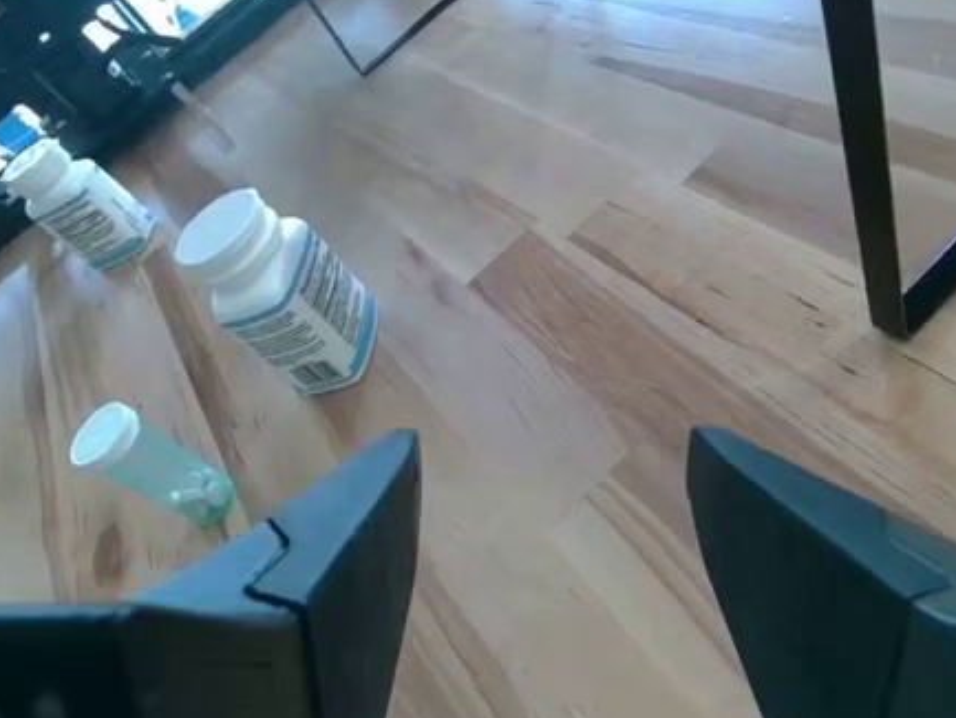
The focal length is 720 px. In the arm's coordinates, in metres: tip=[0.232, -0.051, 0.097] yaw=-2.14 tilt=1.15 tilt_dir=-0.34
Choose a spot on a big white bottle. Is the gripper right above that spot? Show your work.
Big white bottle: pixel (290, 299)
Going straight down, the gripper lands at: (739, 672)
Offset right in the image ≈ -0.128 m
Offset up in the image ≈ 0.137 m
Image right, in the arm's axes = (cos(yaw), sin(yaw)) = (cos(-2.14), sin(-2.14)) = (-0.539, -0.842)
Image up, in the arm's axes = (-sin(yaw), cos(yaw)) = (0.842, -0.539)
Move = offset right × image right + offset up × image up = -0.128 × (-0.539, -0.842) + 0.137 × (0.842, -0.539) = (0.184, 0.034) m
Goal = tip + move = (0.232, -0.051) + (0.184, 0.034) = (0.416, -0.017) m
Distance to move = √(0.184² + 0.034²) = 0.187 m
Lined up (within 0.02 m)? 0.187 ≥ 0.02, so no
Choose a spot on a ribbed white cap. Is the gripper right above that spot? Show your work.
Ribbed white cap: pixel (221, 233)
Going straight down, the gripper lands at: (739, 672)
Offset right in the image ≈ -0.139 m
Offset up in the image ≈ 0.150 m
Image right, in the arm's axes = (cos(yaw), sin(yaw)) = (cos(-2.14), sin(-2.14)) = (-0.539, -0.842)
Image up, in the arm's axes = (-sin(yaw), cos(yaw)) = (0.842, -0.539)
Move = offset right × image right + offset up × image up = -0.139 × (-0.539, -0.842) + 0.150 × (0.842, -0.539) = (0.201, 0.036) m
Goal = tip + move = (0.232, -0.051) + (0.201, 0.036) = (0.433, -0.015) m
Distance to move = √(0.201² + 0.036²) = 0.204 m
Lined up (within 0.02 m)? 0.204 ≥ 0.02, so no
